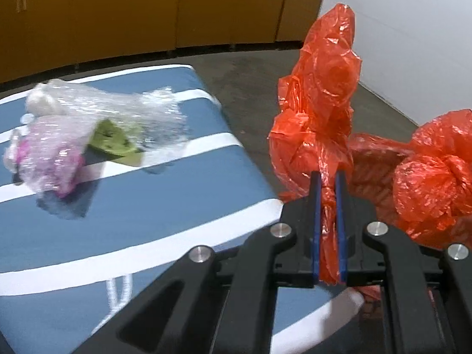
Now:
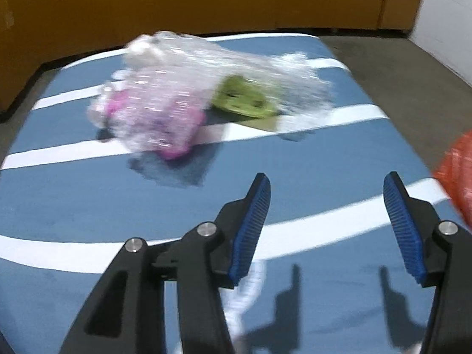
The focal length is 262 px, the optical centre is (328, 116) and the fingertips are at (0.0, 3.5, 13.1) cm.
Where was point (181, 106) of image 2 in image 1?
[62, 155]
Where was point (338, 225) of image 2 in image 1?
[180, 246]
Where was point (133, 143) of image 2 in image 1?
[36, 185]
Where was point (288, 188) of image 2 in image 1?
[145, 217]
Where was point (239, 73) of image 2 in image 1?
[107, 118]
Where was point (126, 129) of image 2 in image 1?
[30, 175]
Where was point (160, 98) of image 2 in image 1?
[48, 149]
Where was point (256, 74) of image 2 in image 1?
[121, 118]
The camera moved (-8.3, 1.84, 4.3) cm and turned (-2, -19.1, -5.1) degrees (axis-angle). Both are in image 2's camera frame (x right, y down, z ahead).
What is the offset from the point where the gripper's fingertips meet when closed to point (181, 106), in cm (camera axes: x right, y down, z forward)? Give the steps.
In image 1: (62, 155)
Lens distortion: too large to triangulate
Depth ≈ 19.6 cm
Right of the camera ≈ -12.4 cm
Down from the camera ≈ -0.8 cm
Offset = (right, down, depth) - fingertips = (-12.4, -0.8, 19.6) - (0.0, 3.5, 13.1) = (-12.4, -4.3, 6.5) cm
Between the fingers? no
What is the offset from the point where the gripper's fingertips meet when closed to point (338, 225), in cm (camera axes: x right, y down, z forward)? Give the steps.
In image 1: (180, 246)
Lens distortion: too large to triangulate
Depth ≈ 19.7 cm
Right of the camera ≈ 0.8 cm
Down from the camera ≈ 8.7 cm
Offset = (right, down, depth) - fingertips = (0.8, 8.7, 19.7) - (0.0, 3.5, 13.1) = (0.8, 5.2, 6.6) cm
Between the fingers? no
